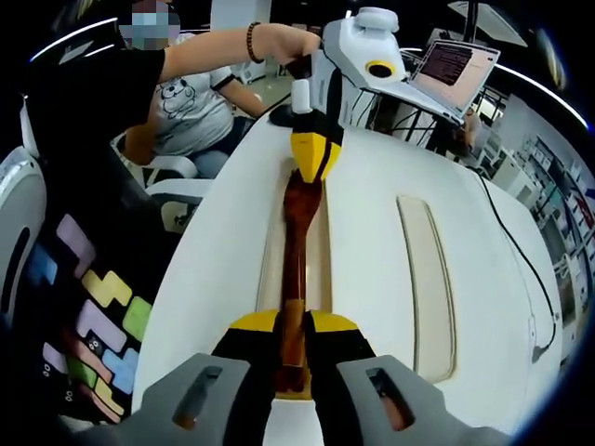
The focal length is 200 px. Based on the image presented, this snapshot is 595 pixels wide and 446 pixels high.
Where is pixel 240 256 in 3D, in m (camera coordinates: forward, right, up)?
(0.169, -0.049, -0.030)

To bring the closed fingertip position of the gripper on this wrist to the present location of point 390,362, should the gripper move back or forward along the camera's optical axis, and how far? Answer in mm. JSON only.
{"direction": "back", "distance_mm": 78}

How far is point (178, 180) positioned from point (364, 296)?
1.276 feet

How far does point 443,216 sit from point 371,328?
0.22m

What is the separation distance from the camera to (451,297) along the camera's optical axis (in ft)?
0.50

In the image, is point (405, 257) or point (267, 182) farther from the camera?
point (267, 182)

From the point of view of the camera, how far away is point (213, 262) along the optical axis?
0.16 m

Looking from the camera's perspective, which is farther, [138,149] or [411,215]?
[138,149]

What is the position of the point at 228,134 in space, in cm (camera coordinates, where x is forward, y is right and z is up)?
(61.6, -23.8, 31.5)

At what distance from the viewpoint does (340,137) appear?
193mm

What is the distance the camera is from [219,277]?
6.06 inches

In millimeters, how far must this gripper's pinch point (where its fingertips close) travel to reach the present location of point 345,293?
44

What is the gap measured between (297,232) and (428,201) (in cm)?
22.3

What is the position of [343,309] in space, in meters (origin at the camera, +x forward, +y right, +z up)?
(0.148, 0.040, -0.072)

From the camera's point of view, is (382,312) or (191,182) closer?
(382,312)

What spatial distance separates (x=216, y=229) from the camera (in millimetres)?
184

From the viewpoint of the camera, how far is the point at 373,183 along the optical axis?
259 millimetres

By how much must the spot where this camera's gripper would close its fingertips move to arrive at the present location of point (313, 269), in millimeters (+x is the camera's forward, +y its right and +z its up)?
(41, 5, 14)

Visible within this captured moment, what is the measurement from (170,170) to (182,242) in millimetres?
387

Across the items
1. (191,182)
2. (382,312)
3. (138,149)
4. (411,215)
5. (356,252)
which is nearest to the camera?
(382,312)

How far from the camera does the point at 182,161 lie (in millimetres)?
442

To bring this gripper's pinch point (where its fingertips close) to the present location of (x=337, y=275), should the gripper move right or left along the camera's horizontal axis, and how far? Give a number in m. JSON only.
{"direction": "right", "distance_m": 0.027}

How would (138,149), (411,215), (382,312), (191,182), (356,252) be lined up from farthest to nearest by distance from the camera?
1. (138,149)
2. (191,182)
3. (411,215)
4. (356,252)
5. (382,312)

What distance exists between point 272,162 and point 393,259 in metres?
0.20

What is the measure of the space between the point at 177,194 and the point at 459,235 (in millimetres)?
492

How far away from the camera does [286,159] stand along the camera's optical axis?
272 millimetres

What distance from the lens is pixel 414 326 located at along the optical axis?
138 mm
